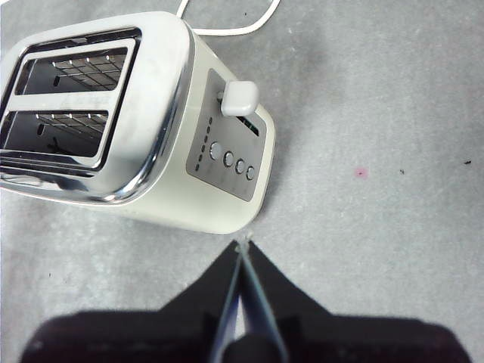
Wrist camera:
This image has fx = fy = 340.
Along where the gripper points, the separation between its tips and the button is 6 in.
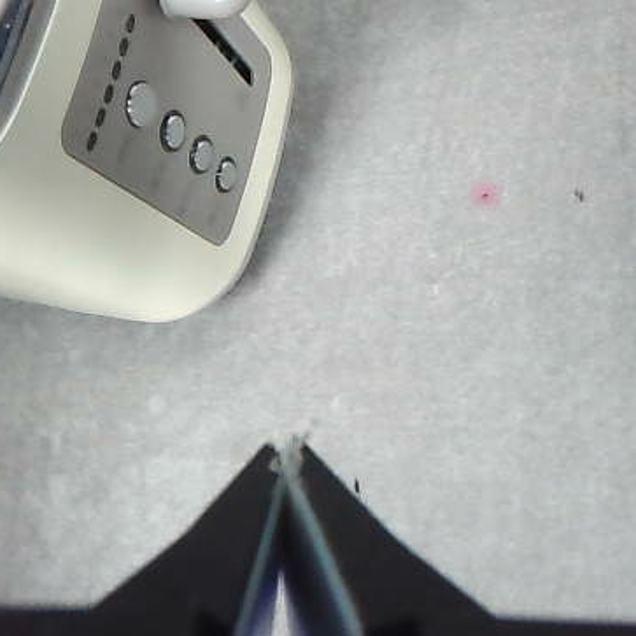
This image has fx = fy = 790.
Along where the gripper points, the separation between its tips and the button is 6 in.
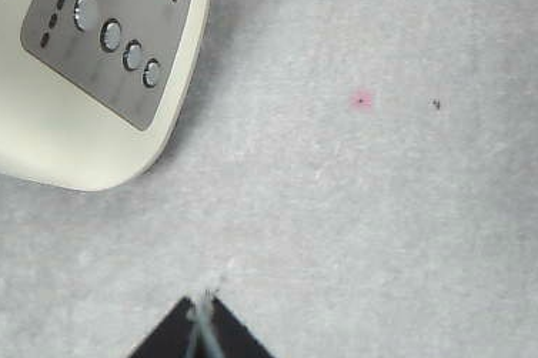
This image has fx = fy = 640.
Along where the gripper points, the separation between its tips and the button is 6 in.
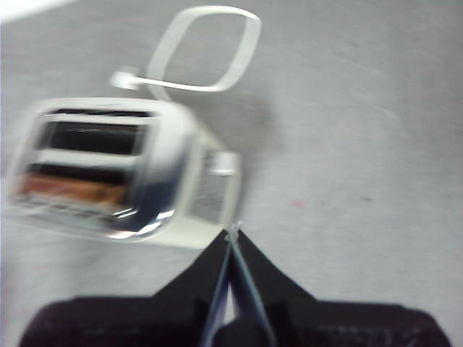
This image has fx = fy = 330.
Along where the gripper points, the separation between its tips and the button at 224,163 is 9 in.
